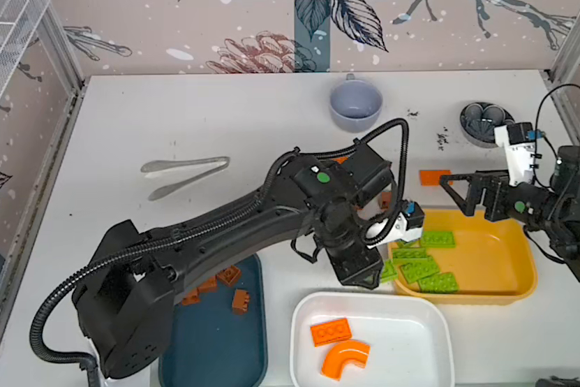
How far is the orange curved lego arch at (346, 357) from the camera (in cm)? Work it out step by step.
Edges: (321, 367), (372, 347)
Real span ≈ 8.9 cm
Apparent span = √((372 − 321)² + (367 − 347)²) = 55 px
Focal length ≈ 510 px
Depth = focal length × real span ÷ apparent span = 510 × 8.9 ÷ 55 = 82.5 cm
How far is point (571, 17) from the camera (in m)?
1.17
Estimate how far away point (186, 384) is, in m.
0.81
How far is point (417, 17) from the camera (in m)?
1.19
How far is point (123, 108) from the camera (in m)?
1.24
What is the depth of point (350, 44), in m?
1.24
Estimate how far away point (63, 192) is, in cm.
104.8
